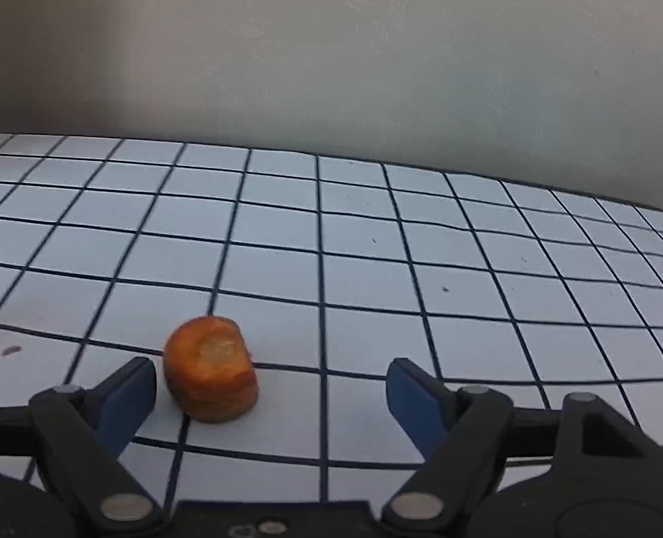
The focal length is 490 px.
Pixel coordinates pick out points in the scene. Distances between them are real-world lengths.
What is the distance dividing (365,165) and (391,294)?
0.135 meters

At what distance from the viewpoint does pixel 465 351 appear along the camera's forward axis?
200 mm

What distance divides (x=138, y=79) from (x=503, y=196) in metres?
0.283

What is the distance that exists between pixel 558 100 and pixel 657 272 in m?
0.164

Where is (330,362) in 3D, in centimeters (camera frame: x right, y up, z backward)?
(0.0, -3.5, -18.3)

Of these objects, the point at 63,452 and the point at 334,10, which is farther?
the point at 334,10

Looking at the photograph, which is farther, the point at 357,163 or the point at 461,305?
the point at 357,163

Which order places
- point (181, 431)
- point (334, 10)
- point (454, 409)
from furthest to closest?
point (334, 10) > point (181, 431) > point (454, 409)

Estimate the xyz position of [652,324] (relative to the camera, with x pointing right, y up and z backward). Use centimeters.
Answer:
(18.0, -3.2, -23.3)

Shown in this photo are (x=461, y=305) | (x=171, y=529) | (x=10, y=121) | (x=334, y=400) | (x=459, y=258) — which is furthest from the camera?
(x=10, y=121)

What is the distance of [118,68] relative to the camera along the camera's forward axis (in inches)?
13.03

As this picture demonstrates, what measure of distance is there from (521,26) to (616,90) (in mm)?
108

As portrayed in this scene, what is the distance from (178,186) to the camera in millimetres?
269

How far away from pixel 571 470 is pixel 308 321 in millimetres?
143

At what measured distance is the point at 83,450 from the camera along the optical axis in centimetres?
6.7

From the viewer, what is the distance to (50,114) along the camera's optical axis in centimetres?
34.6

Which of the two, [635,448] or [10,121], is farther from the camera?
[10,121]

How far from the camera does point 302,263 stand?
231 mm

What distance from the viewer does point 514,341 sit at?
0.208 m

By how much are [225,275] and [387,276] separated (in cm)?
7.5

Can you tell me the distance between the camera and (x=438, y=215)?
0.289m

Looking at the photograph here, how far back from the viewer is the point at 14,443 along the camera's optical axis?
7.1 centimetres

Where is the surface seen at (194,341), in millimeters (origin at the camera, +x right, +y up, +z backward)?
(-40, -22, -141)
